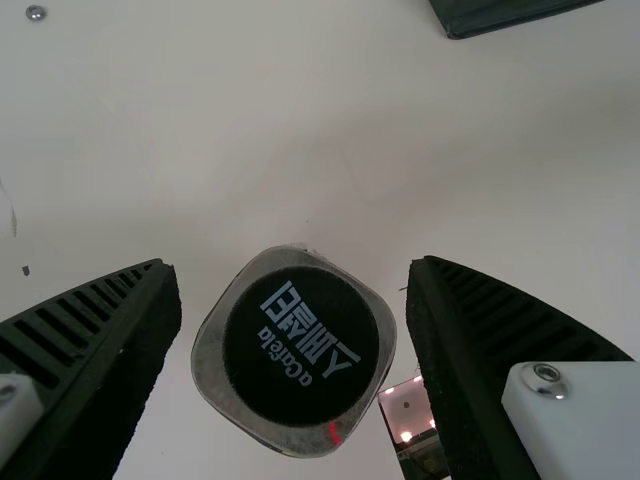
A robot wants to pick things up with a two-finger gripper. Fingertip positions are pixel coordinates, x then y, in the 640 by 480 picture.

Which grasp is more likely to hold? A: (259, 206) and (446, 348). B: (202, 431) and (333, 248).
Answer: B

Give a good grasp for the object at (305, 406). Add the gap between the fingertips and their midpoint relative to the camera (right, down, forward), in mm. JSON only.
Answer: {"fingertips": [[199, 276], [395, 430]], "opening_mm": 79, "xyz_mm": [-8, 38, 125]}

